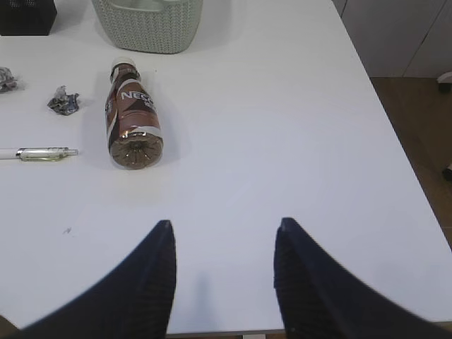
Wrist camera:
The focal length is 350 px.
[request] alignment move for the basket near (152, 26)? Use centimeters. Tell me briefly.
[reply] 9.1 cm to the left and 3.7 cm up, then it's aligned.
[request] How much further along its pointing direction must the tool tip go to reach the level of the basket near (152, 26)? Use centimeters. Tell me briefly.
[reply] About 42.0 cm along the axis.
